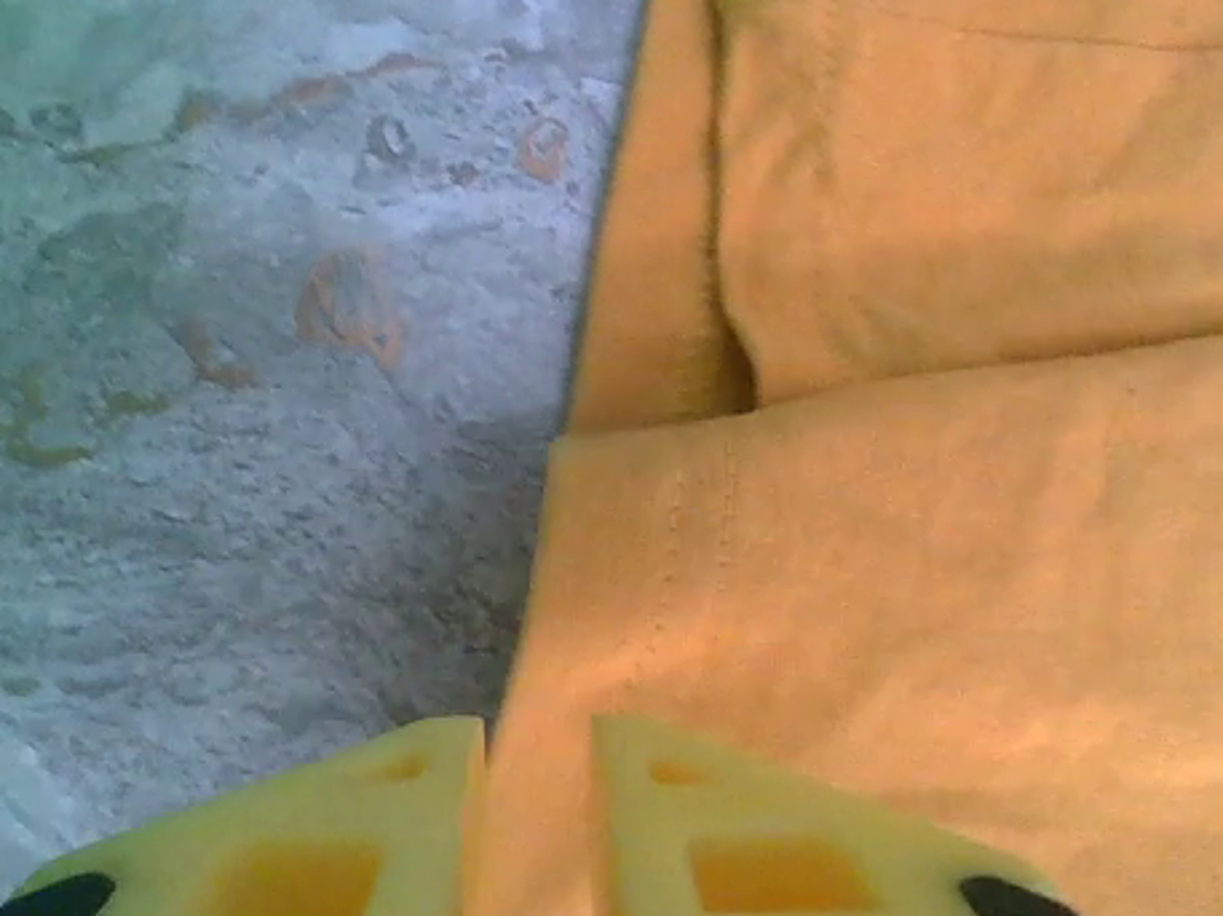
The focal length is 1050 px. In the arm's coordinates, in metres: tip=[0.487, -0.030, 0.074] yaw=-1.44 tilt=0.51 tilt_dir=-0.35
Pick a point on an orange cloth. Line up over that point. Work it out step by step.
Orange cloth: at (954, 486)
Where the gripper would land: (437, 636)
Error right in the picture ≈ 0.075 m
Error up in the picture ≈ 0.019 m
Picture right, in the arm's axes = (cos(yaw), sin(yaw)) = (cos(-1.44), sin(-1.44)) = (0.130, -0.991)
Picture up, in the arm's axes = (-sin(yaw), cos(yaw)) = (0.991, 0.130)
Move = error right · picture right + error up · picture up = 0.075 · (0.130, -0.991) + 0.019 · (0.991, 0.130) = (0.029, -0.072) m
Goal = tip + move = (0.487, -0.030) + (0.029, -0.072) = (0.516, -0.102) m
Length of the move = √(0.029² + (-0.072)²) = 0.078 m
Already lined up (within 0.02 m)? 0.078 ≥ 0.02, so no
